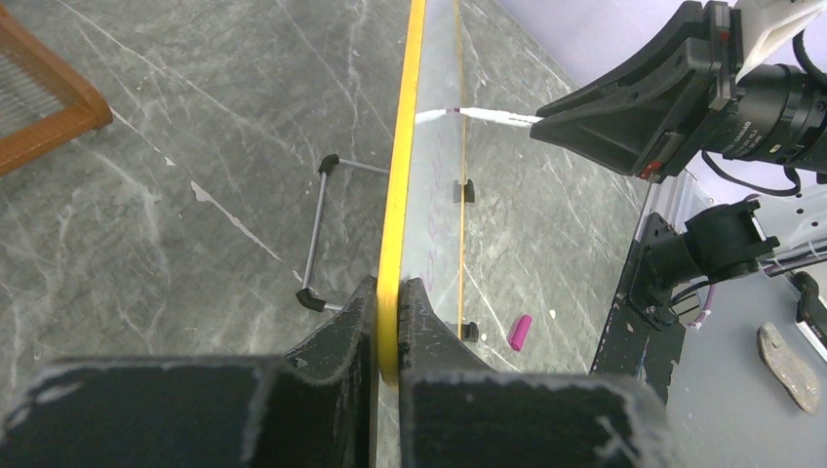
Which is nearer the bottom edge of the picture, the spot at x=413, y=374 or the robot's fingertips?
the spot at x=413, y=374

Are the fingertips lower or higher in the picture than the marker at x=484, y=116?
lower

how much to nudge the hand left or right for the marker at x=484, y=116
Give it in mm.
62mm to the right

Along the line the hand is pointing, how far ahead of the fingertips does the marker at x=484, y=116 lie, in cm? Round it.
21cm

